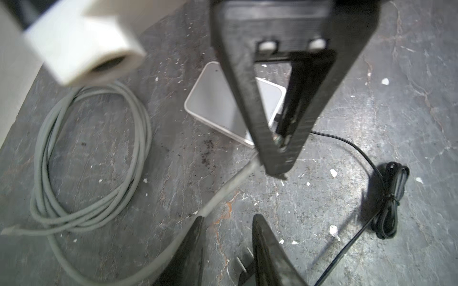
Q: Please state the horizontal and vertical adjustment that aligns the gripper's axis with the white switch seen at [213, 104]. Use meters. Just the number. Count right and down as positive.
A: [-0.015, -0.035]
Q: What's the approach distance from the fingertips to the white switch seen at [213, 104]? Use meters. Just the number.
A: 0.122
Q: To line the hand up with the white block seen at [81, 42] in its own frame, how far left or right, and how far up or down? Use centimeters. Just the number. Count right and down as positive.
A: [-5.5, -9.0]
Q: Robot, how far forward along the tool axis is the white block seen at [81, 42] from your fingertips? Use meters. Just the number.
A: 0.009
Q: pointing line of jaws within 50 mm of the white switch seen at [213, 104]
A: yep
